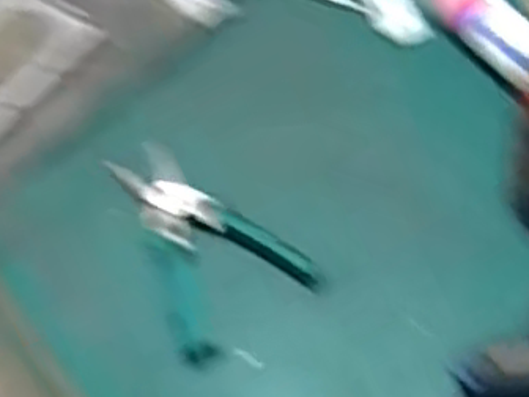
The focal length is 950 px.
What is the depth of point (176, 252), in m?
0.772
